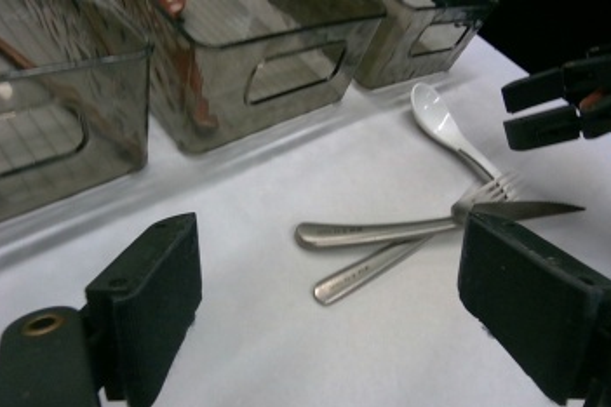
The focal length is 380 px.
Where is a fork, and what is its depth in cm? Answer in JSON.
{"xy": [335, 286], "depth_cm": 20.7}
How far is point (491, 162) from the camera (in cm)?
33.4
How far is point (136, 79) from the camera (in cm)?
16.3
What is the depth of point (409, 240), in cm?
24.2
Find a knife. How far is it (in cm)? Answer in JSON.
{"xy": [317, 235], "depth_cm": 21.9}
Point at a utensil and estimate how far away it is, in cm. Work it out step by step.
Location: (432, 117)
Endpoints: (413, 89), (482, 178)
Apparent size = √((482 - 413)² + (178 - 89)²) = 113 px
True size ≈ 9.6 cm
Distance from the camera = focal length · true size / apparent size = 380 · 9.6 / 113 = 32.3 cm
